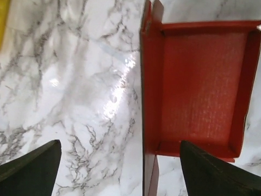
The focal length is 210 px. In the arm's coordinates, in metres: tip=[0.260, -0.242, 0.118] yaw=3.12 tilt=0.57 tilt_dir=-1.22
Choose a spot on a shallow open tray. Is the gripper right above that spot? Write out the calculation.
Shallow open tray: at (201, 88)
Where the gripper would land: (143, 104)
Offset right in the image ≈ 0.060 m
Offset up in the image ≈ 0.021 m
Image right, in the arm's axes = (cos(yaw), sin(yaw)) = (cos(3.12), sin(3.12)) = (-1.000, 0.022)
Image up, in the arm's axes = (-sin(yaw), cos(yaw)) = (-0.022, -1.000)
Move = offset right · image right + offset up · image up = 0.060 · (-1.000, 0.022) + 0.021 · (-0.022, -1.000) = (-0.060, -0.020) m
Goal = tip + move = (0.260, -0.242) + (-0.060, -0.020) = (0.200, -0.262) m
Distance to move = √((-0.060)² + (-0.020)²) = 0.063 m
Lined up (within 0.02 m)? 0.063 ≥ 0.02, so no
